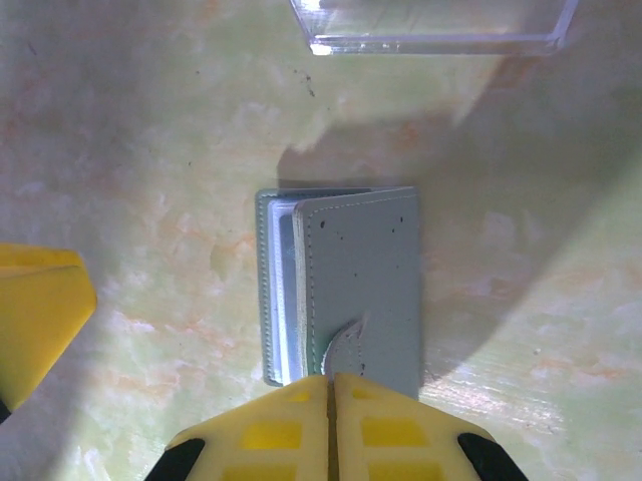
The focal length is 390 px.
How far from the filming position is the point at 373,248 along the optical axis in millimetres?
139

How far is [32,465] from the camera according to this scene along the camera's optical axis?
1.001 feet

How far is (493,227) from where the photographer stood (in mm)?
167

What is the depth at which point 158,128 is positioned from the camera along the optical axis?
0.716ft

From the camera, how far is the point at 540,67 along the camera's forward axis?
15.2cm

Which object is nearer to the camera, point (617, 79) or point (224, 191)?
point (617, 79)

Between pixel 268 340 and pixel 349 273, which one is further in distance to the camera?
pixel 268 340

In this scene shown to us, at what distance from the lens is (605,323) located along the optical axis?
158 mm

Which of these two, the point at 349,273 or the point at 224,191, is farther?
the point at 224,191

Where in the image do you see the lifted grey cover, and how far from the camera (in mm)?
[356, 282], 129 mm

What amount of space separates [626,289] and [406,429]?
13.5cm

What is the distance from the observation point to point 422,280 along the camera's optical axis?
0.180 meters

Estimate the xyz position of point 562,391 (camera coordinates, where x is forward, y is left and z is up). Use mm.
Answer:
(167, -103, -65)

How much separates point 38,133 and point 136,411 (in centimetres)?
19.3

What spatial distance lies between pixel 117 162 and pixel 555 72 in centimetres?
22.9

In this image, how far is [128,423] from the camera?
0.858 ft

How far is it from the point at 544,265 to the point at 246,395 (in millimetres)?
170

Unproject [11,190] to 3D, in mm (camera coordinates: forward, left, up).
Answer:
(268, 217, 35)
